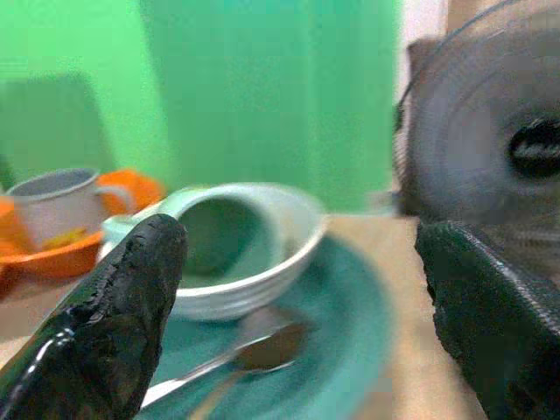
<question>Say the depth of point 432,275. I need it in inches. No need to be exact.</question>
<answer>4</answer>
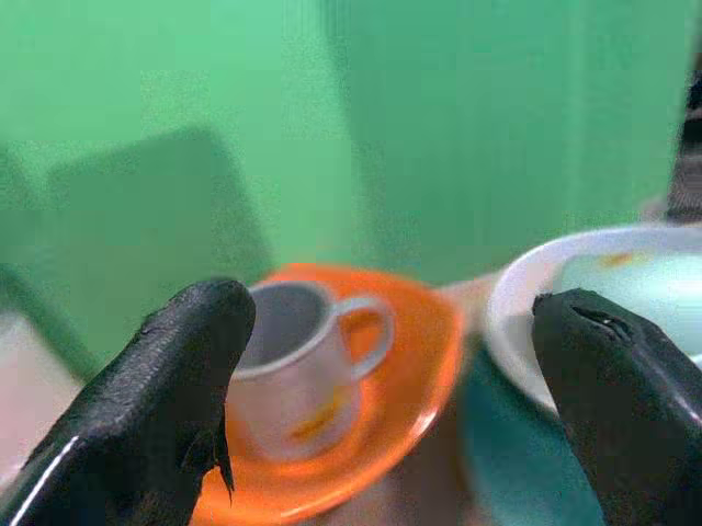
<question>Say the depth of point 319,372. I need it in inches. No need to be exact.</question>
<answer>9</answer>
